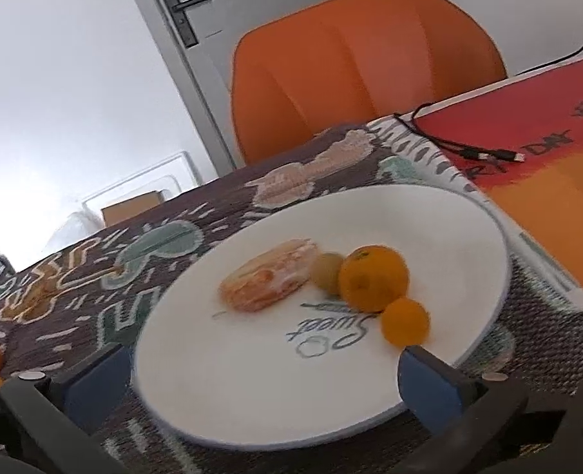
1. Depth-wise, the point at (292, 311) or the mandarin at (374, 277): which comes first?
The point at (292, 311) and the mandarin at (374, 277) differ in depth, and the closer of them is the mandarin at (374, 277).
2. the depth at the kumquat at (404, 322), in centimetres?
The distance from the camera to the kumquat at (404, 322) is 22.2 centimetres.
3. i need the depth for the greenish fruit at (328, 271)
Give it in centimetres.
The range from the camera to the greenish fruit at (328, 271) is 28.1 centimetres.
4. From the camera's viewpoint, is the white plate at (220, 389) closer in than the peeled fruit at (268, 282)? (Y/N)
Y
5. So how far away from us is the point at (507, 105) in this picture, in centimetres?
Along the camera's viewing axis, the point at (507, 105) is 48.0 centimetres out.
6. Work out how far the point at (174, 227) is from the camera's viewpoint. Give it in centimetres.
From where the picture was taken, the point at (174, 227) is about 49.0 centimetres away.
